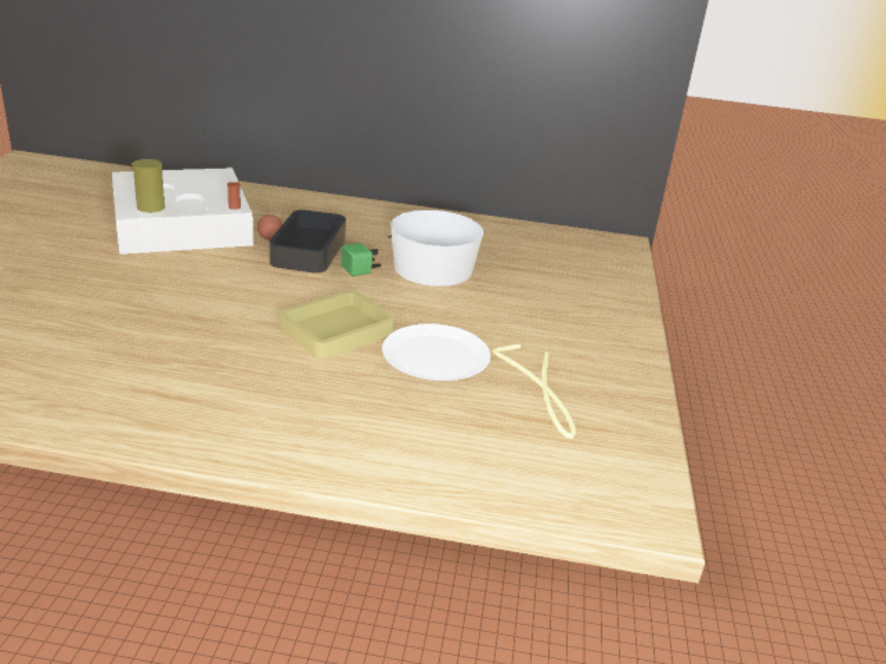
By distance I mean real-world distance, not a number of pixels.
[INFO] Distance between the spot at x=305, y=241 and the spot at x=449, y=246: 25 cm
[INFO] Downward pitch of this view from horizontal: 30 deg
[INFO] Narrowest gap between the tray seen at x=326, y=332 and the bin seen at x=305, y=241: 10 cm
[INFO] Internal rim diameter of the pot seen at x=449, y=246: 13 cm
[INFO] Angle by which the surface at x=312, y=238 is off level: 0 deg
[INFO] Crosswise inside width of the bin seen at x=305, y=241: 7 cm
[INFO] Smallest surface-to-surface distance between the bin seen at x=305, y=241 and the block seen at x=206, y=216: 4 cm
